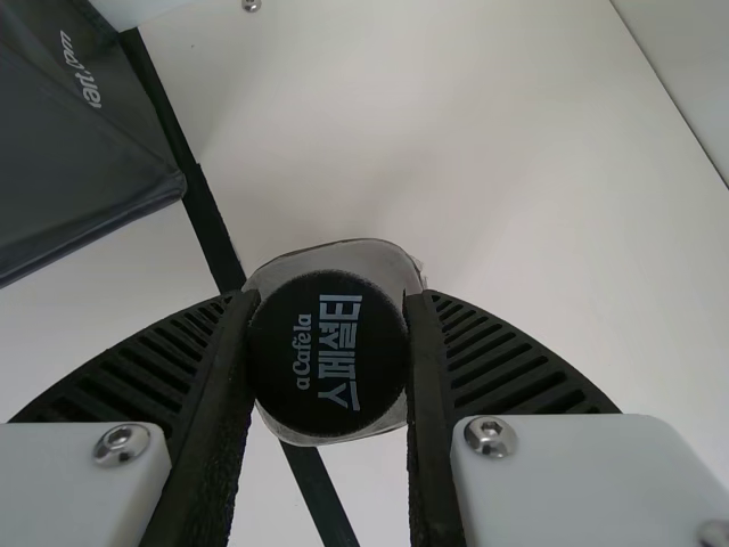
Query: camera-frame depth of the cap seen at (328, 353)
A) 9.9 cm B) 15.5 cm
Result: A) 9.9 cm
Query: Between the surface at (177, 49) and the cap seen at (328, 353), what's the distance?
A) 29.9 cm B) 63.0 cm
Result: A) 29.9 cm
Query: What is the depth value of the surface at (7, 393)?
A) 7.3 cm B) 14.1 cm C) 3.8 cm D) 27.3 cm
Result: D) 27.3 cm
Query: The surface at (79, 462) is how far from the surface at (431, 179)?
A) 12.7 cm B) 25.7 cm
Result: B) 25.7 cm
